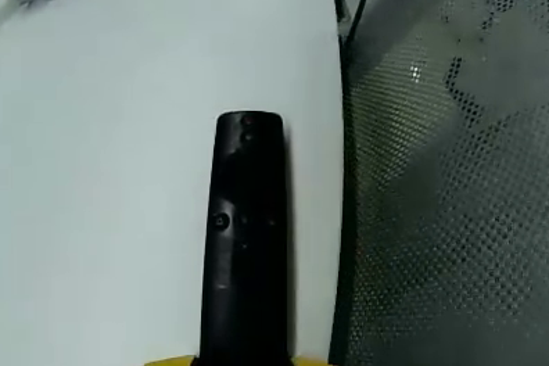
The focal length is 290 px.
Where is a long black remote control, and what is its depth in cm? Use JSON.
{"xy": [243, 365], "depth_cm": 10.6}
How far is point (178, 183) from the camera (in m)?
0.158
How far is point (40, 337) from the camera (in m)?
0.127
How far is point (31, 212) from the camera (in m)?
0.156
